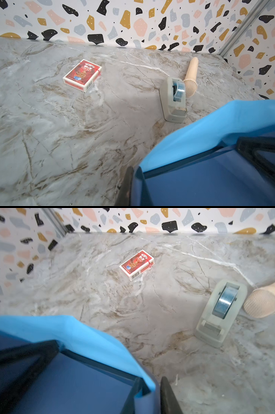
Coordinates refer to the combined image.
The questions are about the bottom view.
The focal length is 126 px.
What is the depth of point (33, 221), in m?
0.523
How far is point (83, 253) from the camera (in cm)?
47.8
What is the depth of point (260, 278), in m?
0.286
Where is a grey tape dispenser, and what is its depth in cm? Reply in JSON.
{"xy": [221, 311], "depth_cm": 22.0}
